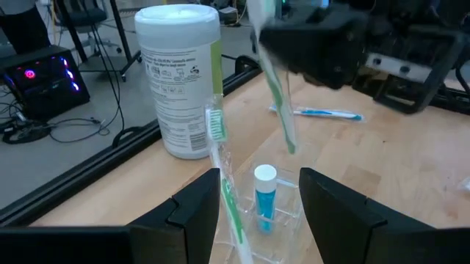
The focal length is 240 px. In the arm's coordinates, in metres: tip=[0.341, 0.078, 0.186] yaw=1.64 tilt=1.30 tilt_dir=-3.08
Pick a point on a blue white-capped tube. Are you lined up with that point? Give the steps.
Blue white-capped tube: at (264, 196)
Spot straight below the gripper: below the picture
Gap right in the picture ~ 0.020 m
Gap up in the picture ~ 0.085 m
Picture right, in the arm's axes = (cos(yaw), sin(yaw)) = (cos(1.64), sin(1.64)) = (-0.069, 0.998)
Picture up, in the arm's axes = (-sin(yaw), cos(yaw)) = (-0.998, -0.069)
Move = gap right * picture right + gap up * picture up = 0.020 * (-0.069, 0.998) + 0.085 * (-0.998, -0.069) = (-0.086, 0.014) m
New position = tip + move = (0.341, 0.078) + (-0.086, 0.014) = (0.255, 0.092) m
Distance to move = sqrt((-0.086)**2 + 0.014**2) = 0.087 m
Lined up (within 0.02 m)? 0.087 >= 0.02, so no
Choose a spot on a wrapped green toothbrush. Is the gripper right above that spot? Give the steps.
Wrapped green toothbrush: at (277, 103)
Spot straight below the gripper: below the picture
Gap right in the picture ~ 0.025 m
Gap up in the picture ~ 0.105 m
Picture right, in the arm's axes = (cos(yaw), sin(yaw)) = (cos(1.64), sin(1.64)) = (-0.069, 0.998)
Picture up, in the arm's axes = (-sin(yaw), cos(yaw)) = (-0.998, -0.069)
Move = gap right * picture right + gap up * picture up = 0.025 * (-0.069, 0.998) + 0.105 * (-0.998, -0.069) = (-0.107, 0.018) m
New position = tip + move = (0.341, 0.078) + (-0.107, 0.018) = (0.234, 0.096) m
Distance to move = sqrt((-0.107)**2 + 0.018**2) = 0.109 m
Lined up (within 0.02 m)? 0.109 >= 0.02, so no
